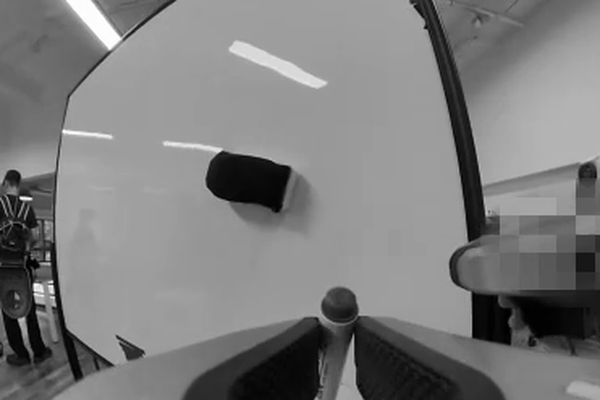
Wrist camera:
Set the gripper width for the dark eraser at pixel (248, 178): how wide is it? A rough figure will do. 55 millimetres, roughly.
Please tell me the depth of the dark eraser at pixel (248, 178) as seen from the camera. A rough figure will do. About 273 millimetres from the camera.
